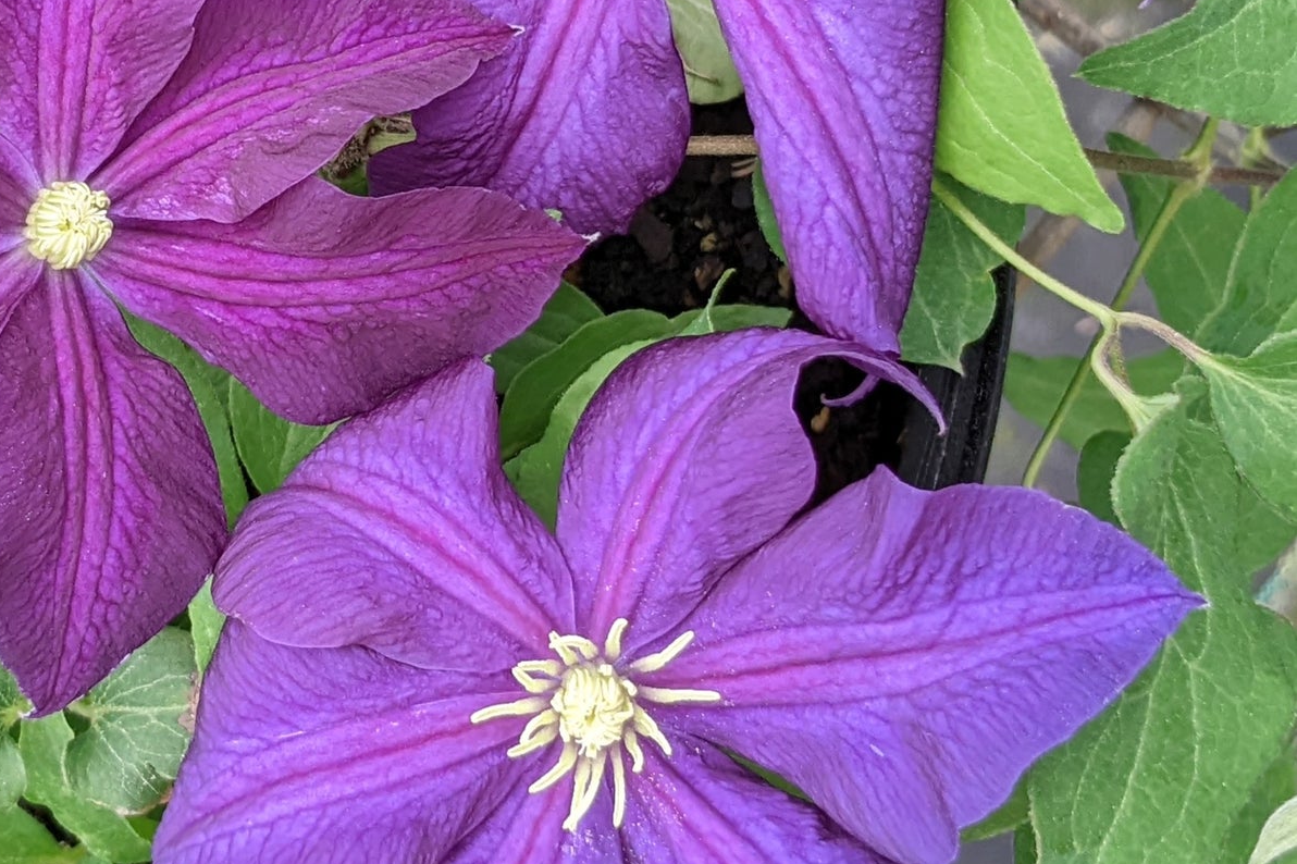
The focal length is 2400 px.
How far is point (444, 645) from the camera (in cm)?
25.1
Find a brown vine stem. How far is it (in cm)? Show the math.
Position in the image: (1094, 155)
Endpoints: (686, 144), (1281, 174)
Size in the image = √((1281 − 686)² + (174 − 144)²) = 596 px
Physical size ≈ 7.5 cm
Depth = focal length × physical size ÷ size in the image = 2400 × 7.5 ÷ 596 = 30.2 cm
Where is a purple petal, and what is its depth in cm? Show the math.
Position in the image: (926, 652)
Endpoints: (693, 717), (1178, 587)
Size in the image = √((1178 − 693)² + (717 − 587)²) = 502 px
Physical size ≈ 5.0 cm
Depth = focal length × physical size ÷ size in the image = 2400 × 5.0 ÷ 502 = 23.9 cm
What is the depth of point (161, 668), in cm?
27.7
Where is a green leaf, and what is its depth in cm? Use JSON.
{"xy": [1001, 87], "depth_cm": 24.3}
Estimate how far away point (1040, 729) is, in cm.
23.7
